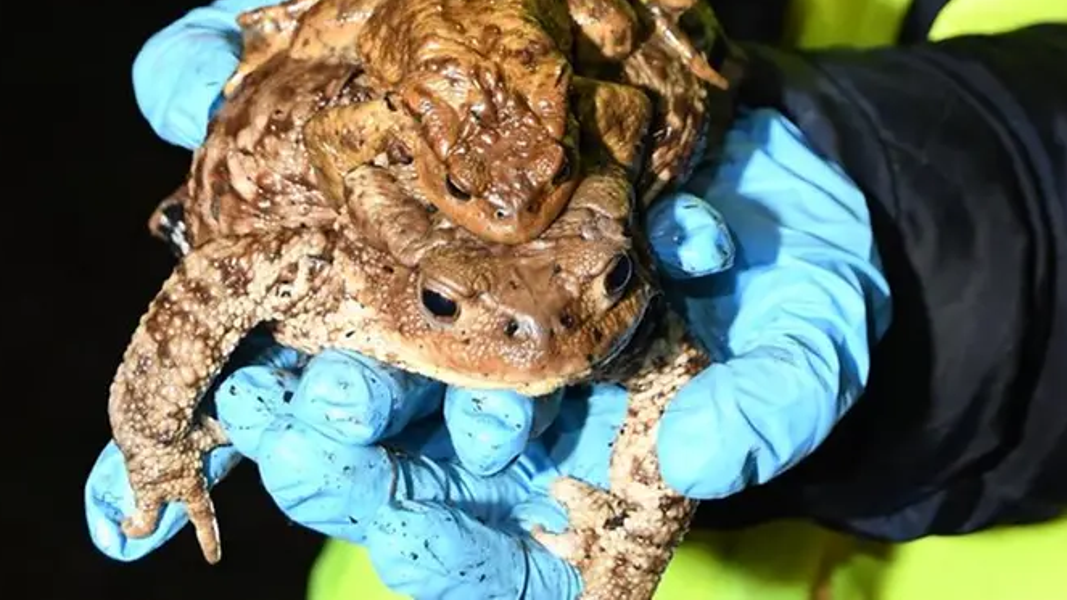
Guess how far the brown toad @ (361, 283) is from the lens. (Unit: millimetres)
363 mm
